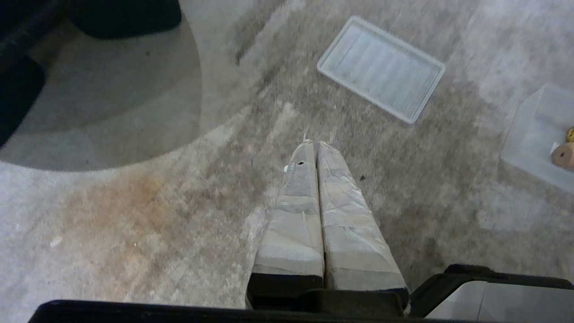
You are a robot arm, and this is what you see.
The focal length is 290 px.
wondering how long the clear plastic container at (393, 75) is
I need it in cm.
27.2 cm
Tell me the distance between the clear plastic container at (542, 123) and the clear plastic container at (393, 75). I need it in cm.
36.3 cm
